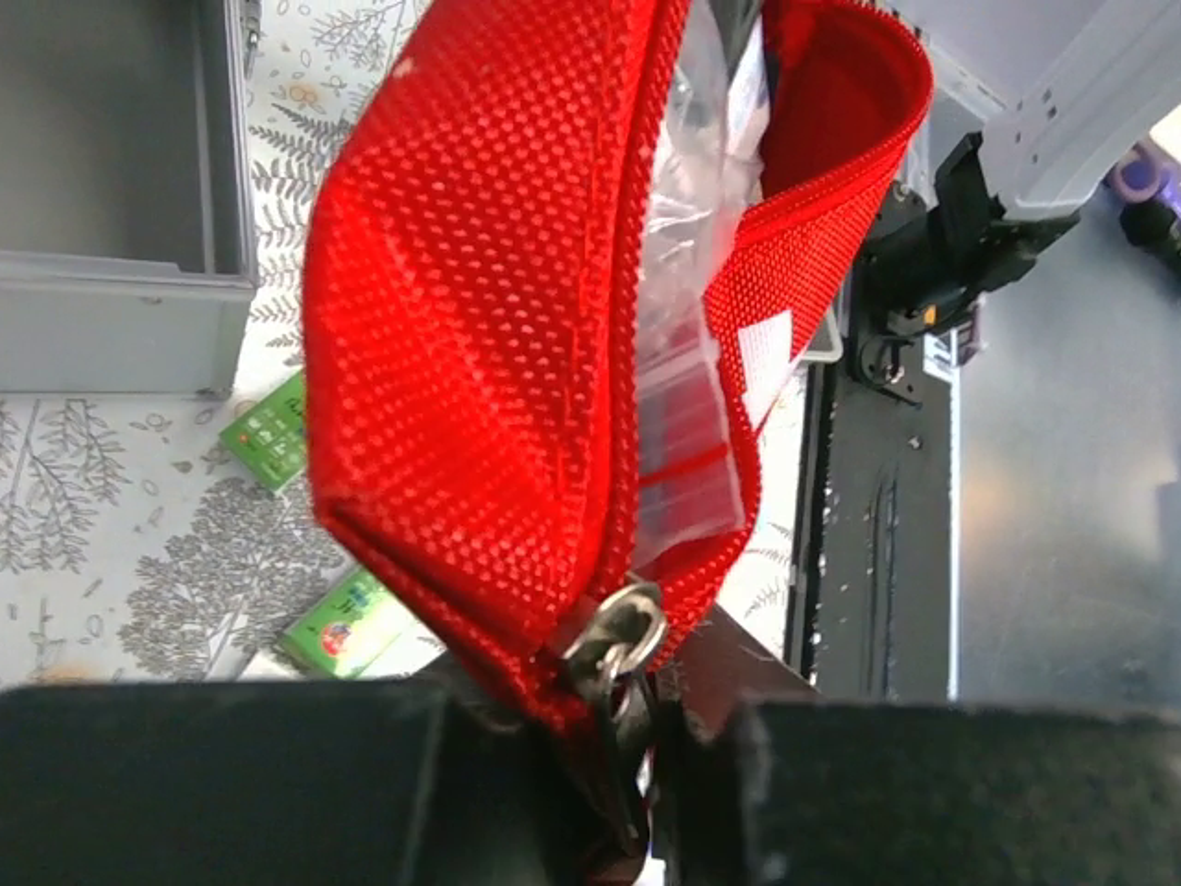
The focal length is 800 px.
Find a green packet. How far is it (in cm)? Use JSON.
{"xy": [355, 622], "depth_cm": 35.0}
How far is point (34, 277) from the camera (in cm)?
24.2
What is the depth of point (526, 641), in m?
0.074
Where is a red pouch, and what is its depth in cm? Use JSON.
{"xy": [478, 213], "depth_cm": 7.7}
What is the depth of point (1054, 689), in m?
0.595
